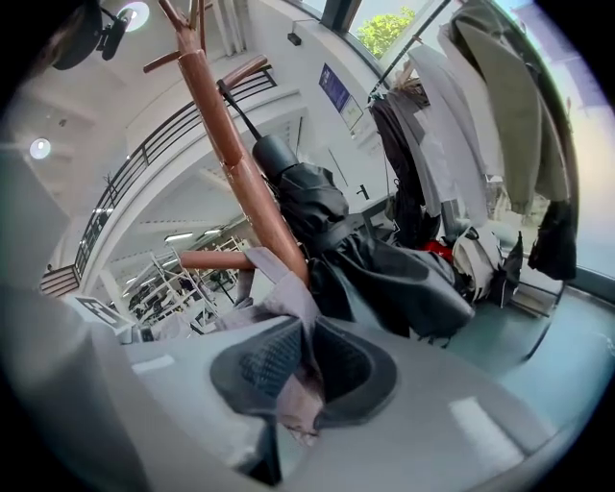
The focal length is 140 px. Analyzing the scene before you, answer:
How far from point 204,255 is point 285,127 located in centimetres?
311.2

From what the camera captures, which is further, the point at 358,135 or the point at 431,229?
the point at 358,135

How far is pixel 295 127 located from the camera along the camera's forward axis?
216.7 centimetres

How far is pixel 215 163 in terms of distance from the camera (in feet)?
7.116

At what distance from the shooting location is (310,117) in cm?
165.0

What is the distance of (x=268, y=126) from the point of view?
164.4 cm

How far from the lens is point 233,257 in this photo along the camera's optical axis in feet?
0.406

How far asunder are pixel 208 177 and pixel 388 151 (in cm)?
284.0

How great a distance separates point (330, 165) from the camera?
1846 millimetres

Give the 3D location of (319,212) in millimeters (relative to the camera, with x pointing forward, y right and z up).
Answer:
(128, 9, 31)

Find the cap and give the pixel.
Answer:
[289,307]

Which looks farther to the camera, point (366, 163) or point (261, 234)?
point (366, 163)

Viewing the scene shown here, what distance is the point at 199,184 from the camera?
2.385 m

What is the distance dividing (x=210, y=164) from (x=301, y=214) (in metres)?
3.005

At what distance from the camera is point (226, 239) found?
4.226 metres

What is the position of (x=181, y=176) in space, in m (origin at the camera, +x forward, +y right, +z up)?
(1.518, -1.790, 1.001)

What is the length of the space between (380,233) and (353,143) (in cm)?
95.7

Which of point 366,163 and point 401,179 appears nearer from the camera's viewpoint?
point 401,179
